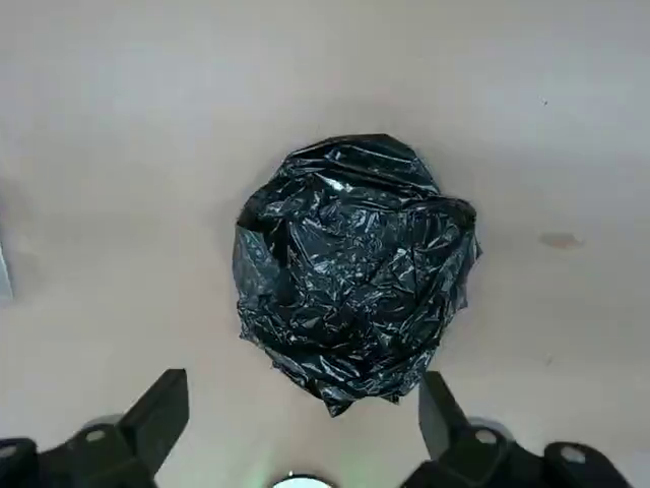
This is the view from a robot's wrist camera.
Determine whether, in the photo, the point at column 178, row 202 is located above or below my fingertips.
above
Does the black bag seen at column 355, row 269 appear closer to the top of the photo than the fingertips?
yes
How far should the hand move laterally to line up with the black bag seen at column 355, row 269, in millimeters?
43 to the right
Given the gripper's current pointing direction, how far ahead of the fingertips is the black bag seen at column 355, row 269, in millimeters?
412
